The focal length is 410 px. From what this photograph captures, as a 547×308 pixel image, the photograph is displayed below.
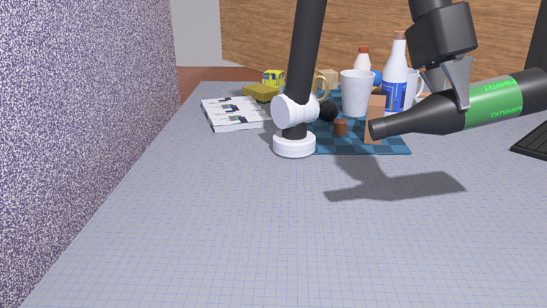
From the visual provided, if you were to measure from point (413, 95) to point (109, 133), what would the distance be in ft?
2.62

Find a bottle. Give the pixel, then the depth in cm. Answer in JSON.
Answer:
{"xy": [482, 111], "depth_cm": 52.5}

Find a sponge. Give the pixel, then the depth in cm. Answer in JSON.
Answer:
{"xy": [260, 92], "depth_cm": 120.8}

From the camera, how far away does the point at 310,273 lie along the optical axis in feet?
1.79

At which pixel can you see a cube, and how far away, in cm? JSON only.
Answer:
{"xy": [340, 126], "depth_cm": 97.9}

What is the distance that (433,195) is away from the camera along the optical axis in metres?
0.73

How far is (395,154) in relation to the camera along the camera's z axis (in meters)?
0.89

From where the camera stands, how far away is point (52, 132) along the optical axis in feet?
2.32

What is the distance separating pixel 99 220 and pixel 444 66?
1.853 feet

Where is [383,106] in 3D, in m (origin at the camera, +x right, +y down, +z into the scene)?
(0.240, -0.105, 0.892)

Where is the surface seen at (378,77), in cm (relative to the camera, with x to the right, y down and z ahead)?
(34.7, -25.4, 134.7)

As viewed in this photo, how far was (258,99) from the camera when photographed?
122.4 centimetres

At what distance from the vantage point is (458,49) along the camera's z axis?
0.49 metres

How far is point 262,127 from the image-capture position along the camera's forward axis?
3.407 feet

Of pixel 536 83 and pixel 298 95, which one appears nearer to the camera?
pixel 536 83

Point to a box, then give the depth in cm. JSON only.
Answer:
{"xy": [273, 78], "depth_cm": 136.3}

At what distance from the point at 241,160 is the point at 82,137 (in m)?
0.32

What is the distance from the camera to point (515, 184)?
765mm

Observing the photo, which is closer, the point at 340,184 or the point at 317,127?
the point at 340,184

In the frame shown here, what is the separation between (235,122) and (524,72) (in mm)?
643

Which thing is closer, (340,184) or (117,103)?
(340,184)
